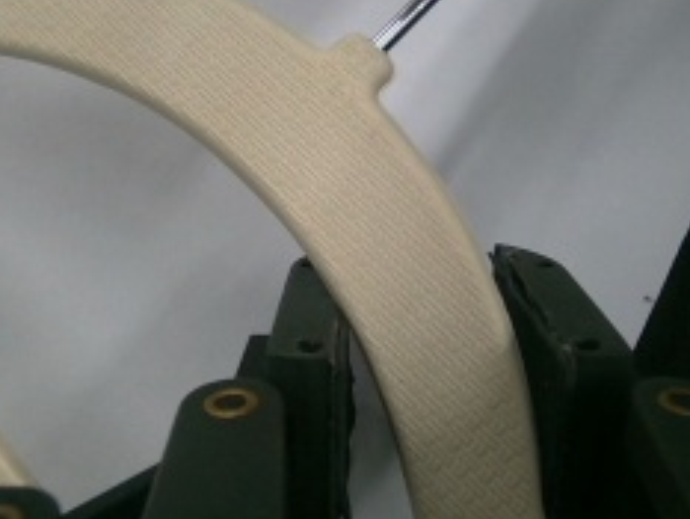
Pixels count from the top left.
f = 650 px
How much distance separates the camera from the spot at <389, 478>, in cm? 10.4 centimetres
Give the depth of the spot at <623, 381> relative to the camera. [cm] 6.9 centimetres
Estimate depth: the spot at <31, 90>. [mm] 127 millimetres
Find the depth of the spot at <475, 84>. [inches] 5.6 inches
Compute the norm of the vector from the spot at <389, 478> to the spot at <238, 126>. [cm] 6.1 centimetres
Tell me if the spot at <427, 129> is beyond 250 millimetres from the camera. no
